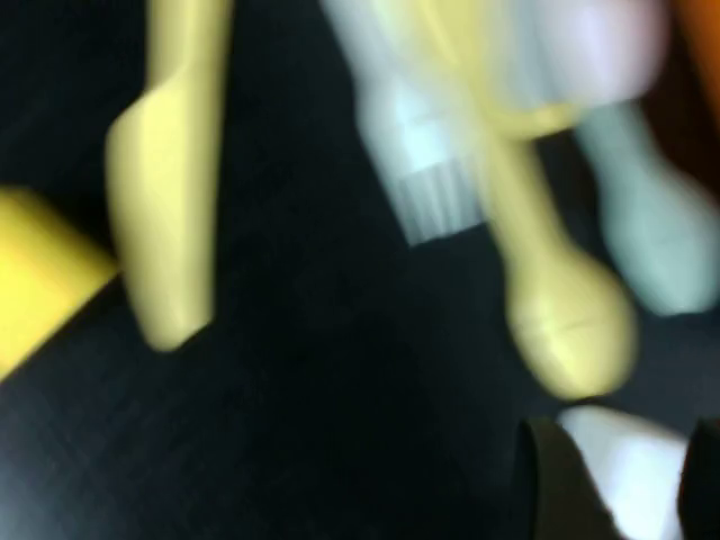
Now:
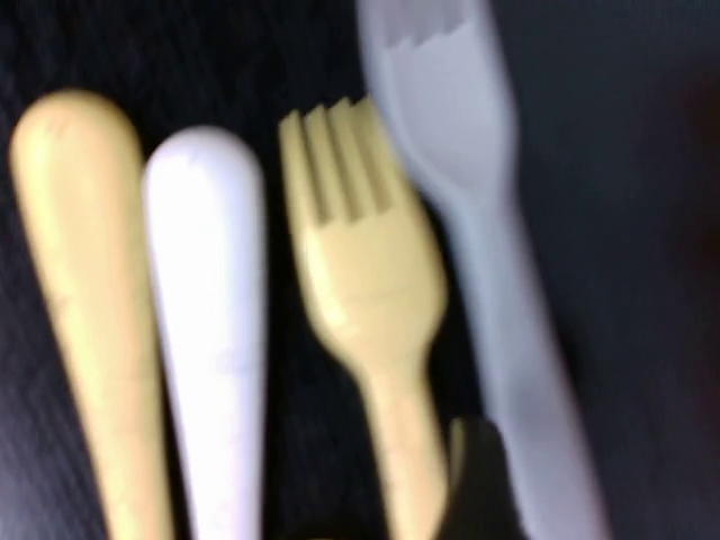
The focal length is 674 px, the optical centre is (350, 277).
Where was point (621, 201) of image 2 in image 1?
out of view
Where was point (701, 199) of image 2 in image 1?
out of view
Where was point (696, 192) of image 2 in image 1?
out of view
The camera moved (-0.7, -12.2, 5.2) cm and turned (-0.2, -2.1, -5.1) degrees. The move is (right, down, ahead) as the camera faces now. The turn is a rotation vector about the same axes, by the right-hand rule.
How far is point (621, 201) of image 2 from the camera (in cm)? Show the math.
Match in image 1: out of view, so can't triangulate
Depth: about 14.0 cm
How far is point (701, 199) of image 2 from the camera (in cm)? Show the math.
Match in image 1: out of view, so can't triangulate
Depth: about 14.2 cm
